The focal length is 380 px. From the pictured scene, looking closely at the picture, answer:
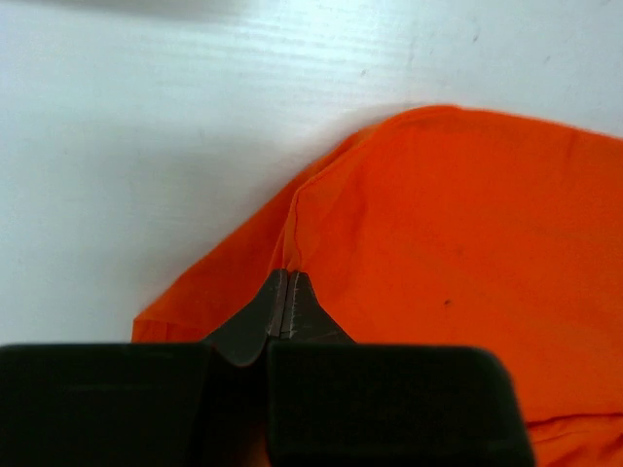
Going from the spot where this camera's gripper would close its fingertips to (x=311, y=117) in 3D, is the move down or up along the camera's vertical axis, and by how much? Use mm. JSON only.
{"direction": "up", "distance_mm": 76}

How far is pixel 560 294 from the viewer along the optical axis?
0.818 ft

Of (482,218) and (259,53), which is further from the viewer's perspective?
(482,218)

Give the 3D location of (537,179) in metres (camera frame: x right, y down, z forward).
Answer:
(0.134, -0.033, 0.216)

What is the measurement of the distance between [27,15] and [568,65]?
256 millimetres

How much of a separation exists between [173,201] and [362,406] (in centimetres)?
17.8

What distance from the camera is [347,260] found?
0.716 feet

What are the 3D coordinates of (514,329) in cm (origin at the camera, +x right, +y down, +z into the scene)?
(14.1, 6.2, 25.4)

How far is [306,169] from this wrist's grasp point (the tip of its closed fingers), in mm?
69

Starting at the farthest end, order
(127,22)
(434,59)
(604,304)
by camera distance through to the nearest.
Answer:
(604,304), (434,59), (127,22)

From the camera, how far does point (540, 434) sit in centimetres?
28.8

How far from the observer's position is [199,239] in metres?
0.200

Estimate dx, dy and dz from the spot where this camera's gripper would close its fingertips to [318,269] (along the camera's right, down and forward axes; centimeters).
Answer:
(1.4, 0.1, 6.5)

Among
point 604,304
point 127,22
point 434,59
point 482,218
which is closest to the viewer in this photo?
point 127,22

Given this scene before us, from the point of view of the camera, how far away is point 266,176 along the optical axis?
194 millimetres

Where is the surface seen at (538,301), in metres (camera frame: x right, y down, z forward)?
(0.154, 0.042, 0.249)

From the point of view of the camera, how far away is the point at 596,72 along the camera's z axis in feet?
0.663

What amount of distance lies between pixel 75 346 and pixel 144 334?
19.5 centimetres

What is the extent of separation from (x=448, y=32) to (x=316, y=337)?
0.561 ft

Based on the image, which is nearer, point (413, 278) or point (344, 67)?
point (344, 67)

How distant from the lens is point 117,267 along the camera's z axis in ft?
0.653

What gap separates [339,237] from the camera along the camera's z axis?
21.1 cm

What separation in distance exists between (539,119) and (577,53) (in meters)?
0.036

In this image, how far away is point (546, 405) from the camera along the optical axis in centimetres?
28.2

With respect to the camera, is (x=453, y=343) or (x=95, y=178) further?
(x=453, y=343)

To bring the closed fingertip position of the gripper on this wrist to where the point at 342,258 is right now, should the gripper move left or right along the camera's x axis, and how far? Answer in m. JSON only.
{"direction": "right", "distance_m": 0.027}

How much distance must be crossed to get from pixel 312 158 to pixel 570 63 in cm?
14.5
